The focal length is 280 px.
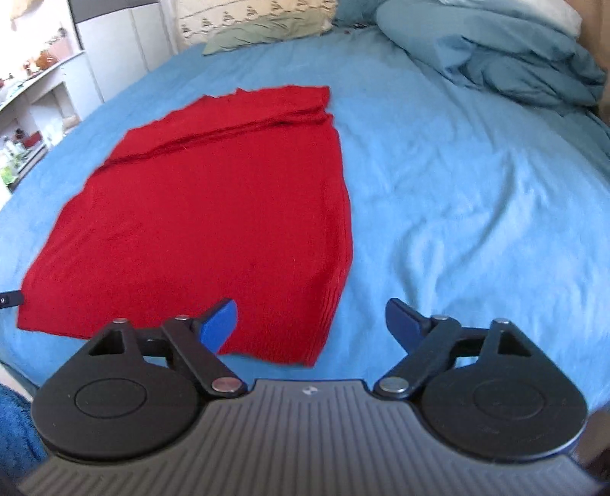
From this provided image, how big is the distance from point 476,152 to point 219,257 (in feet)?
1.219

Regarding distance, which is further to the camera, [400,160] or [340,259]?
[400,160]

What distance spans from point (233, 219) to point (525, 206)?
1.118 ft

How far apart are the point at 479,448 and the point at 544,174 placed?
1.372ft

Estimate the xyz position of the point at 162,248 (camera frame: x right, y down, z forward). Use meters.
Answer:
(-0.165, 0.005, 0.287)

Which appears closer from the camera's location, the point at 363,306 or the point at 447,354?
the point at 447,354

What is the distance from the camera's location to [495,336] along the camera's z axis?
72 mm

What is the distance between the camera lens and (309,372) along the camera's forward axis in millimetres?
189

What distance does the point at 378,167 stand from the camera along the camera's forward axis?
34.7cm

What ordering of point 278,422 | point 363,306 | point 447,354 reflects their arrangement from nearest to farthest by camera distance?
point 278,422 → point 447,354 → point 363,306

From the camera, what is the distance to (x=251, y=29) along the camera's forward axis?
1139 millimetres

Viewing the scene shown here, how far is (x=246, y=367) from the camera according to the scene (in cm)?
19.7

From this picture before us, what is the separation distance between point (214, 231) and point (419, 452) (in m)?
0.287

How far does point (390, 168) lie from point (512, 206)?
0.163 metres

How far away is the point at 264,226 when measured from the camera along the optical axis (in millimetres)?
290

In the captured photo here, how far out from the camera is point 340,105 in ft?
1.652

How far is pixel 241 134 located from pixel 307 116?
11.5 centimetres

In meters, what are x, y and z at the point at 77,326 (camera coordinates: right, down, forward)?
(-0.254, 0.089, 0.223)

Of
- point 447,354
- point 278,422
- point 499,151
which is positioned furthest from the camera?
point 499,151

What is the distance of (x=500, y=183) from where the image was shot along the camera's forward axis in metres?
0.294

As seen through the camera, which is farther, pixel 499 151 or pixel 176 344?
pixel 499 151

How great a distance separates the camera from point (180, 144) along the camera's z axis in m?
0.441

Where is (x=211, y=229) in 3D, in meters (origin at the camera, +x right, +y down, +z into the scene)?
(-0.107, -0.016, 0.295)
